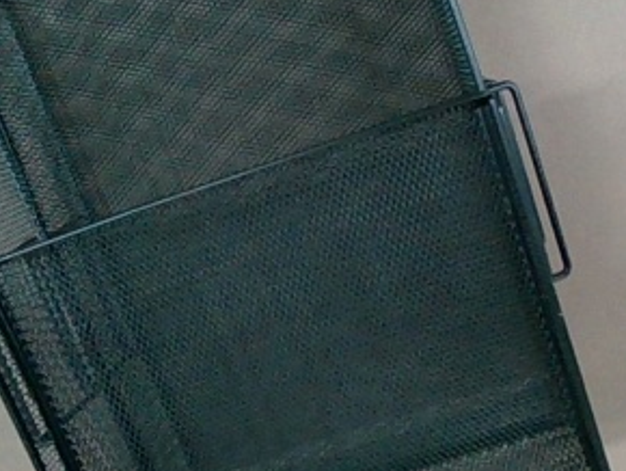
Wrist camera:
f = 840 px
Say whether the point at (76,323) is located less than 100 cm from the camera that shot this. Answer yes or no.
yes
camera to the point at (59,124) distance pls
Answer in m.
0.506 m
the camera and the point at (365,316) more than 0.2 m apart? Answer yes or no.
yes
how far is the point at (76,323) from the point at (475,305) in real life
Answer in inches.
8.9 in
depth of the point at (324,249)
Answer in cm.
49.9 cm
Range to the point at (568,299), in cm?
49.6 cm
